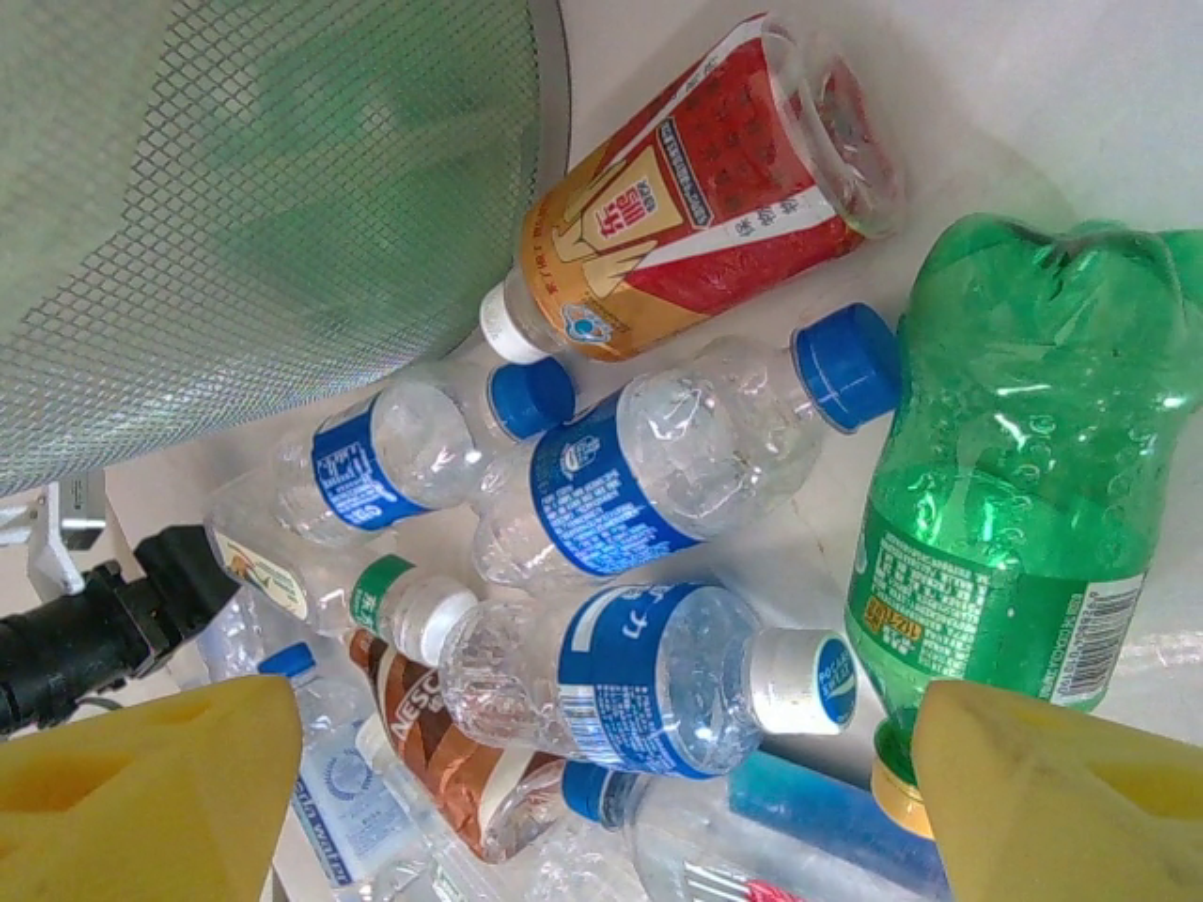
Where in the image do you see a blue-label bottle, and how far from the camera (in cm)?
(641,679), 23 centimeters
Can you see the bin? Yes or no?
yes
